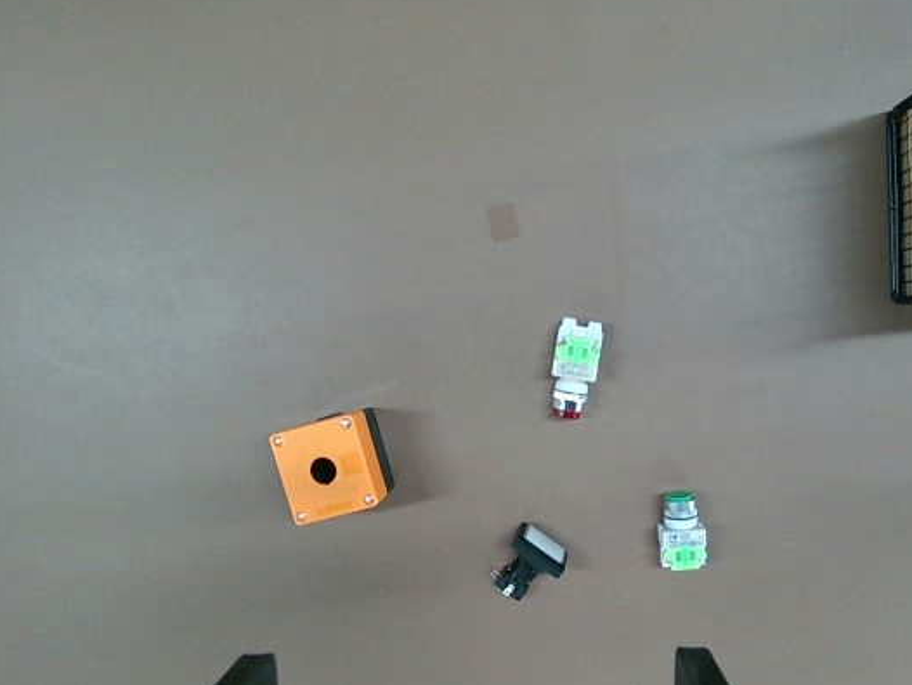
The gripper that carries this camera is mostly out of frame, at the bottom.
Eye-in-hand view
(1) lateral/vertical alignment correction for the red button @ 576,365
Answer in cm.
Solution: Right by 5 centimeters; up by 7 centimeters.
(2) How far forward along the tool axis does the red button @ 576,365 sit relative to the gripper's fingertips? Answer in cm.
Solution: 40 centimeters.
